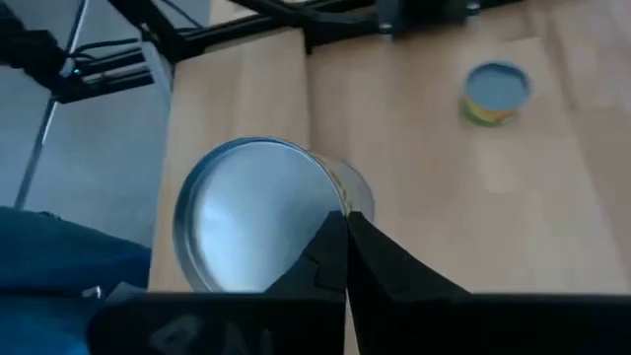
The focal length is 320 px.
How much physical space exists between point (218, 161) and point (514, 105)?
0.320m

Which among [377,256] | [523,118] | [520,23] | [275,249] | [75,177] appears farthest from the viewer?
[75,177]

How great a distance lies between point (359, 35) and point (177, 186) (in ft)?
1.047

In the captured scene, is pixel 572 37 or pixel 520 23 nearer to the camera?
pixel 572 37

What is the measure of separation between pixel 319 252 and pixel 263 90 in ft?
1.210

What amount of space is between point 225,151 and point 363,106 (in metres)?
0.311

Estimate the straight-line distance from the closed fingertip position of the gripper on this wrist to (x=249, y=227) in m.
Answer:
0.041

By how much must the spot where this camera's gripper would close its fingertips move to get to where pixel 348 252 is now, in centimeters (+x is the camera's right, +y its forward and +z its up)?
(-0.2, -2.8, -0.1)

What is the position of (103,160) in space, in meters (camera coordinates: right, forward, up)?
(-1.151, 1.717, 0.077)

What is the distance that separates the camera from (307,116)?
0.379 m

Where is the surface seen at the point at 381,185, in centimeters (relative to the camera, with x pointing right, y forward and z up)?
(7.6, 36.8, -1.3)

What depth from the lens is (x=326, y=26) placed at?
0.438 m

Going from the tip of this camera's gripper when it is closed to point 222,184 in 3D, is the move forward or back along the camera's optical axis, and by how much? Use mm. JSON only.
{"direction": "forward", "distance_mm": 20}

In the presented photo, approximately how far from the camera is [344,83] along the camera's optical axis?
43.3 centimetres

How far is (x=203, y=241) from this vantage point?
0.434ft

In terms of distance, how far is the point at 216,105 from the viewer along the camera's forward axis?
1.406ft

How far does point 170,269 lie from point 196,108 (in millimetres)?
212

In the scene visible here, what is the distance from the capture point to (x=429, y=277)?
0.208 feet

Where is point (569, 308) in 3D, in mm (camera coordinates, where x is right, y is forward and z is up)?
(27, 33, -14)

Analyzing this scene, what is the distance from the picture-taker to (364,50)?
44.3 cm

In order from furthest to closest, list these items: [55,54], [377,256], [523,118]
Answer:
[55,54]
[523,118]
[377,256]

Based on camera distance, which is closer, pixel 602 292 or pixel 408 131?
pixel 602 292

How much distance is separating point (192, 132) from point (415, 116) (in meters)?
0.287

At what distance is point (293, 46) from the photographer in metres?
0.425

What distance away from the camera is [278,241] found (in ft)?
0.408

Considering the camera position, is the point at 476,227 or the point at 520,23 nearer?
the point at 476,227

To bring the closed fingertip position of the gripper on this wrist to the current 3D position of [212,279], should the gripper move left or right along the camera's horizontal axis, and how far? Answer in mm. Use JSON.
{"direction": "left", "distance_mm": 52}
